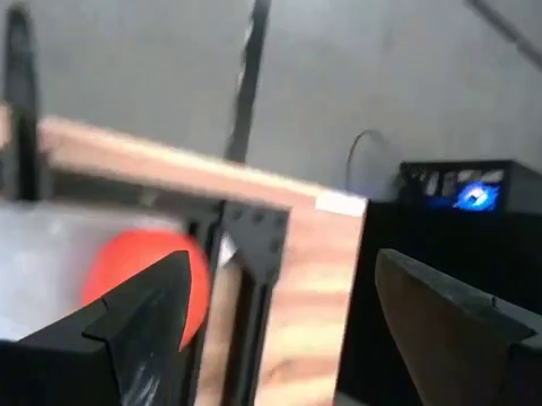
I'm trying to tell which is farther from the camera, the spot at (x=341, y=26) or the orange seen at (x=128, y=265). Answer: the spot at (x=341, y=26)
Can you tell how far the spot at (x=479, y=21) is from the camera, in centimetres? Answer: ~220.8 centimetres
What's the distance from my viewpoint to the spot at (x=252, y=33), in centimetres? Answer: ~127.1 centimetres
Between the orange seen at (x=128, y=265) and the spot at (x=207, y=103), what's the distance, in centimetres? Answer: ~107.4 centimetres
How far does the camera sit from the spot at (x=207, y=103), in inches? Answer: ~46.6 inches
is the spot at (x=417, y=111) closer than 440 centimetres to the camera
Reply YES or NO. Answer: YES
